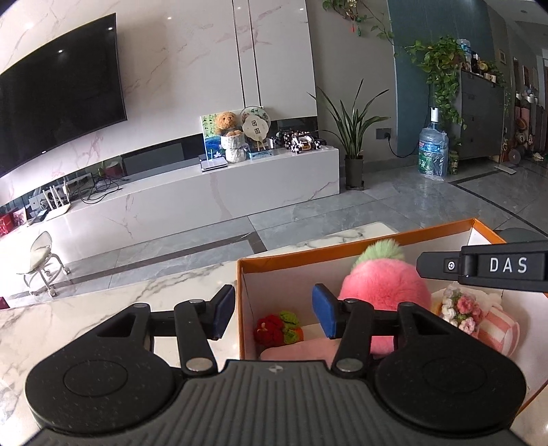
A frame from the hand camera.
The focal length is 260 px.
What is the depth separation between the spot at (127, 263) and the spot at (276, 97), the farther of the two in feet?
0.9
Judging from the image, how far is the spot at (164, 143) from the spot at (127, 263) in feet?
2.4
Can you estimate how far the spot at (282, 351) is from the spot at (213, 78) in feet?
4.9
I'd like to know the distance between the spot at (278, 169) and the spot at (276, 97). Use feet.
1.6
